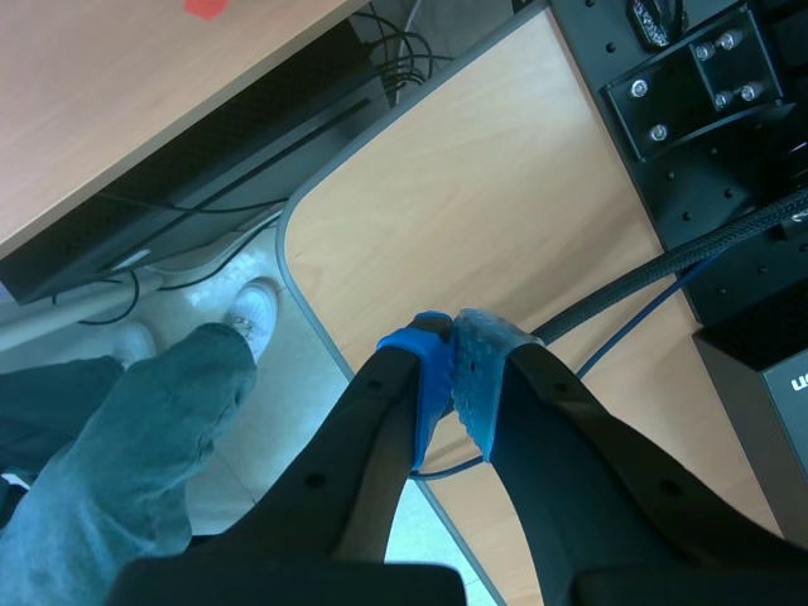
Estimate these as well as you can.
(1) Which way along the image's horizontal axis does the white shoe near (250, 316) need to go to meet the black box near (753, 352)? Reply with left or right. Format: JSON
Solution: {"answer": "right"}
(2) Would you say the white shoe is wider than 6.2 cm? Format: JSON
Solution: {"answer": true}
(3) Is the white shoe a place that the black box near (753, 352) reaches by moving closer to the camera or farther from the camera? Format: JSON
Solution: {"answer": "farther"}
